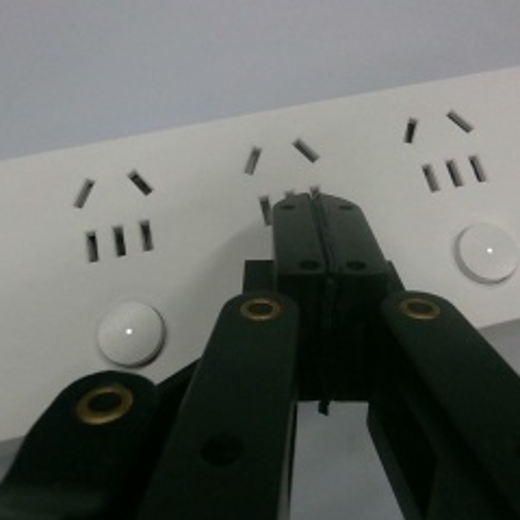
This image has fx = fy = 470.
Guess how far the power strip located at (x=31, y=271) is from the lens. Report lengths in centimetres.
10.9 centimetres
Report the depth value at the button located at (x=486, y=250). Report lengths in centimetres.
11.2 centimetres
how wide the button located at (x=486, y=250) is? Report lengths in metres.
0.015 metres
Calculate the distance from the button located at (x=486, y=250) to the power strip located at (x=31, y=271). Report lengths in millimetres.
107 millimetres
